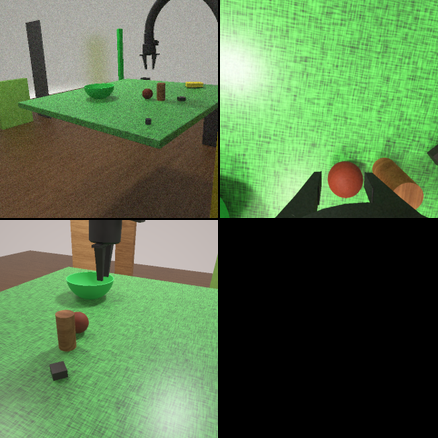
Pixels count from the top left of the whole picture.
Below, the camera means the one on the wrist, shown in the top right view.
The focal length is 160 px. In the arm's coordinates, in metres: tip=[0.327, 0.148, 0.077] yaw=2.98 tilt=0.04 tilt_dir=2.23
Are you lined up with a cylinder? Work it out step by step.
Cylinder: pixel (398, 181)
Spot straight below the gripper: (334, 136)
Error right in the image ≈ 0.079 m
Error up in the image ≈ -0.040 m
Image right, in the arm's axes = (cos(yaw), sin(yaw)) = (cos(2.98), sin(2.98)) = (-0.987, 0.161)
Image up, in the arm's axes = (-sin(yaw), cos(yaw)) = (-0.161, -0.987)
Move = error right · image right + error up · image up = 0.079 · (-0.987, 0.161) + (-0.040) · (-0.161, -0.987) = (-0.072, 0.052) m
New position = tip + move = (0.327, 0.148) + (-0.072, 0.052) = (0.255, 0.200) m
Length of the move = √((-0.072)² + 0.052²) = 0.089 m
Lined up (within 0.02 m)? 0.089 ≥ 0.02, so no
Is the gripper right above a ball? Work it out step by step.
Ball: pixel (345, 179)
Spot straight below the gripper: (334, 136)
Error right in the image ≈ 0.014 m
Error up in the image ≈ -0.050 m
Image right, in the arm's axes = (cos(yaw), sin(yaw)) = (cos(2.98), sin(2.98)) = (-0.987, 0.161)
Image up, in the arm's axes = (-sin(yaw), cos(yaw)) = (-0.161, -0.987)
Move = error right · image right + error up · image up = 0.014 · (-0.987, 0.161) + (-0.050) · (-0.161, -0.987) = (-0.006, 0.052) m
New position = tip + move = (0.327, 0.148) + (-0.006, 0.052) = (0.321, 0.200) m
Length of the move = √((-0.006)² + 0.052²) = 0.052 m
Lined up (within 0.02 m)? 0.052 ≥ 0.02, so no
